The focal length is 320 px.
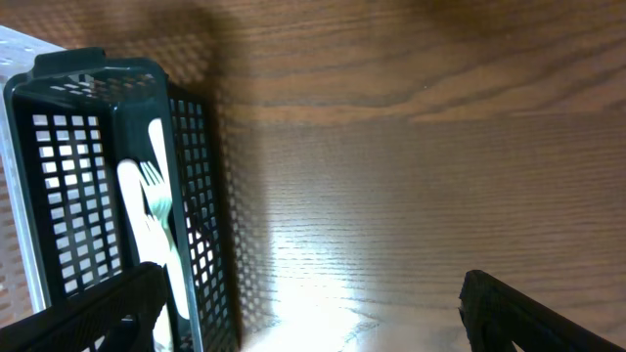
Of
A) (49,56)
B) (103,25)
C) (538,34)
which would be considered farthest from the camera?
(103,25)

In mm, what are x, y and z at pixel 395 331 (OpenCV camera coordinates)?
(78, 144, 289)

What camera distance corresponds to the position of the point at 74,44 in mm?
305

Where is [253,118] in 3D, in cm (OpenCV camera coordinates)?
(-5.0, -5.0, 28.4)

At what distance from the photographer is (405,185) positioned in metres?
0.269

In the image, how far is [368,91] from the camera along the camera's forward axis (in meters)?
0.264

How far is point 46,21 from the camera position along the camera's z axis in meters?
0.306

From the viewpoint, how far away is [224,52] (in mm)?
280

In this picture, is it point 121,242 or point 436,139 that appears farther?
point 121,242

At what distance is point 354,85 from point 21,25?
0.335 metres

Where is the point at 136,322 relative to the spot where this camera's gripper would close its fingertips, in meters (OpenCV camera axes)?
(-0.046, 0.004, -0.011)

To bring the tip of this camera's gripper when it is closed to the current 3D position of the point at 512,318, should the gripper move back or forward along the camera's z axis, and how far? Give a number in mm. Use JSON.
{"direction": "back", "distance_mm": 22}

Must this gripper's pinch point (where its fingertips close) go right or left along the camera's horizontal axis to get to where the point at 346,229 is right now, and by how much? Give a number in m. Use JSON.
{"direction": "right", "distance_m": 0.033}

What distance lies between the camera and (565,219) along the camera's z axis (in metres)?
0.251

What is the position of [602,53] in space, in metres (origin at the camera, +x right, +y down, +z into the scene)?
(0.214, -0.089, 0.231)

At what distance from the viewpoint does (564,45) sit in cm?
23.5

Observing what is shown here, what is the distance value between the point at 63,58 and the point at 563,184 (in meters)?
0.376

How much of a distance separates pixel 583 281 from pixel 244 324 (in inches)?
11.83

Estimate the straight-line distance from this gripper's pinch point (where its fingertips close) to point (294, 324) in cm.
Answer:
23.8

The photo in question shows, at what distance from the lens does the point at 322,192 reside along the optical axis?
0.283m

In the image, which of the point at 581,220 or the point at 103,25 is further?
the point at 103,25

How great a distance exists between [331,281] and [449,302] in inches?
4.13

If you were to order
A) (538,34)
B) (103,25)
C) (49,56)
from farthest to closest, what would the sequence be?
(103,25)
(538,34)
(49,56)

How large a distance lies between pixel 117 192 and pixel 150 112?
8.6 cm

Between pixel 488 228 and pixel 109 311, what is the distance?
272 mm

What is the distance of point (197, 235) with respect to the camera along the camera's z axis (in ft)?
0.805
